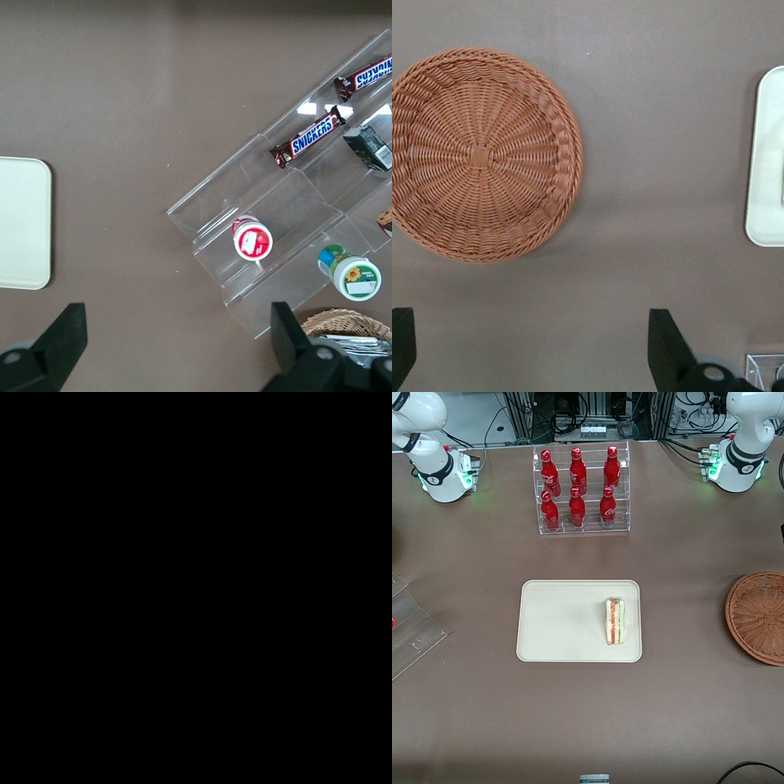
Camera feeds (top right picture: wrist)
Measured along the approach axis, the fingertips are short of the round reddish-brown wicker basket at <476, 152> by 43 cm.
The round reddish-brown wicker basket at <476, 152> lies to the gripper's left.
